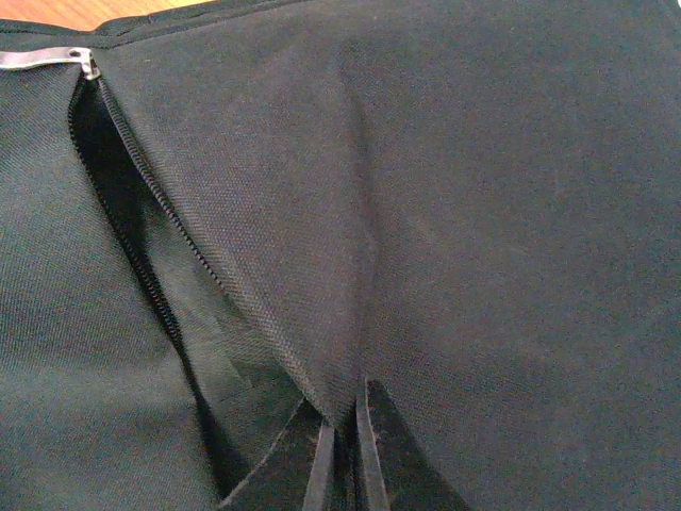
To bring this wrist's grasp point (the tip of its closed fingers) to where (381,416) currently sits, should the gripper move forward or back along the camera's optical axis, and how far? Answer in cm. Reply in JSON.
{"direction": "back", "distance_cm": 2.4}

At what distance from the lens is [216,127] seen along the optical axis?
0.436 ft

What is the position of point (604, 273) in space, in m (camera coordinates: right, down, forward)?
(0.130, 0.009, 0.204)

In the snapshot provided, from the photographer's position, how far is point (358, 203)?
0.165m

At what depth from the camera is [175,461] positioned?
133mm

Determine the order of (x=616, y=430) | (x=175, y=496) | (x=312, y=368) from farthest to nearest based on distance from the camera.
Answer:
(x=616, y=430) > (x=175, y=496) > (x=312, y=368)

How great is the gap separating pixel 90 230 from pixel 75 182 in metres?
0.019

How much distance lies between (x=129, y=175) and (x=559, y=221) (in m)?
0.196

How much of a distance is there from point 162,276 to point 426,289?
0.104 m

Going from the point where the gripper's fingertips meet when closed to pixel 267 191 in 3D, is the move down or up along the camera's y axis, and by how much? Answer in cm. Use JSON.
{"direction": "up", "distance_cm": 5.3}

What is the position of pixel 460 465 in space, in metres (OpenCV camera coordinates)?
(0.045, 0.081, 0.158)

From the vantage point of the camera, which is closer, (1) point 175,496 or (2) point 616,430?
(1) point 175,496

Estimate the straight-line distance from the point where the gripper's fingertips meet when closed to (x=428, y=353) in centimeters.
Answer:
7.8

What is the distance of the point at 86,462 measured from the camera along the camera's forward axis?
0.427 feet

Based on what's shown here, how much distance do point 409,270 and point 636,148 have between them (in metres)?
0.157

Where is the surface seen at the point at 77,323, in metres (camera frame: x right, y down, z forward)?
(-0.087, 0.023, 0.136)

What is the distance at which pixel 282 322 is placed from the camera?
0.095 meters

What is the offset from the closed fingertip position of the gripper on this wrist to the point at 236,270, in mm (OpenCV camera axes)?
(-26, -30, 4)

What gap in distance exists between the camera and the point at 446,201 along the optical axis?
196 millimetres

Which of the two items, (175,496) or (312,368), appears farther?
(175,496)

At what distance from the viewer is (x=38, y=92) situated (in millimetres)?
150

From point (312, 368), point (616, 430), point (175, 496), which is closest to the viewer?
point (312, 368)

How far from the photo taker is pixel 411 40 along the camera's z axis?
0.211m

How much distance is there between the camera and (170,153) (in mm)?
118

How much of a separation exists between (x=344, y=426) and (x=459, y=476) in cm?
9.9

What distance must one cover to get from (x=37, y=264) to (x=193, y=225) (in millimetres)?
70

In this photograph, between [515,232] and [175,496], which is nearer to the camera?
[175,496]
